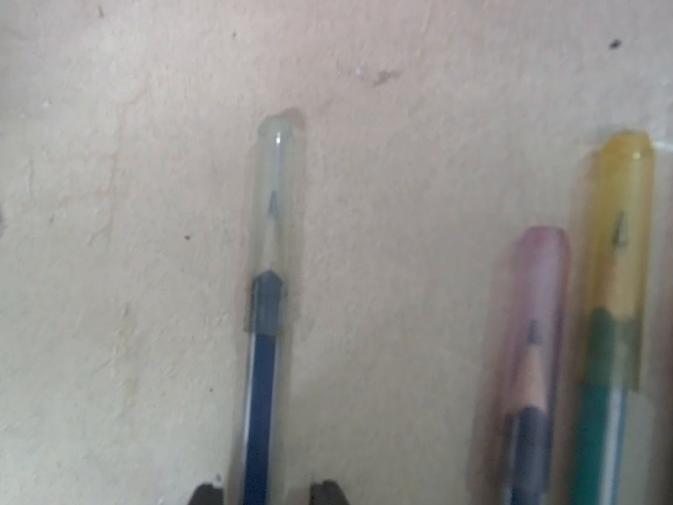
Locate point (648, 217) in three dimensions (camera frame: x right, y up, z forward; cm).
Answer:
(6.2, 0.6, 10.3)

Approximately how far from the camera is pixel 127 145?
11.6 cm

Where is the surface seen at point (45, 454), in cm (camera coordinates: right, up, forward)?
(-7.5, -4.9, 10.3)

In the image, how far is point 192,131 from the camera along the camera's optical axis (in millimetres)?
115

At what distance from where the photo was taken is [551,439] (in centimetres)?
9.3

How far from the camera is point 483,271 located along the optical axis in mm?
104

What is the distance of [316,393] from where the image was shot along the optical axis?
0.334ft

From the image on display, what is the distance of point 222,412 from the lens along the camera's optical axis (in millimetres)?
102

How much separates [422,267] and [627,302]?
38 millimetres

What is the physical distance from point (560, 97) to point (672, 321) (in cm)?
4.9

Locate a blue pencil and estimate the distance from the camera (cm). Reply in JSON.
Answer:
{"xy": [254, 419], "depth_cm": 9.9}

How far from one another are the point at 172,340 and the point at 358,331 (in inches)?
1.81

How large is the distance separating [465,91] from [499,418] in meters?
0.07

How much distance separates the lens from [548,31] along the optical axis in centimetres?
11.3

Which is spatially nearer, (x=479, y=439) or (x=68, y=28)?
(x=479, y=439)

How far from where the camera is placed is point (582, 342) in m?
0.10

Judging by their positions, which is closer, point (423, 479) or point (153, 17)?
point (423, 479)

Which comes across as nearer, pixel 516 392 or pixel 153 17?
pixel 516 392
